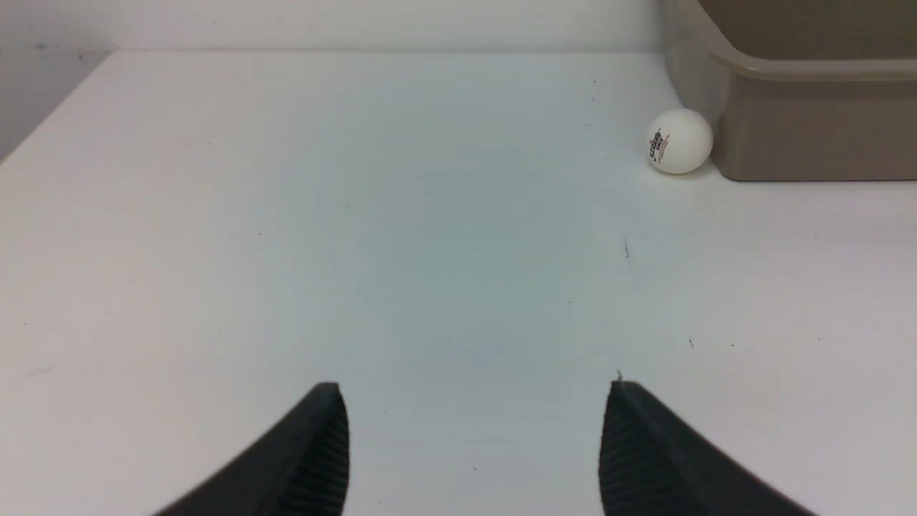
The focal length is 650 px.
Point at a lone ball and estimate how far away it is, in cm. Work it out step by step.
Position in the image: (679, 141)
Opposite edges: (647, 141), (713, 141)
Size in pixels = 713 - 647 = 66 px
True size ≈ 3.8 cm
Distance = focal length × true size / size in pixels = 650 × 3.8 / 66 = 37.4 cm
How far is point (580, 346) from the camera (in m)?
0.305
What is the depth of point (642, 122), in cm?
46.4
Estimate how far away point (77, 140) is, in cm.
44.2
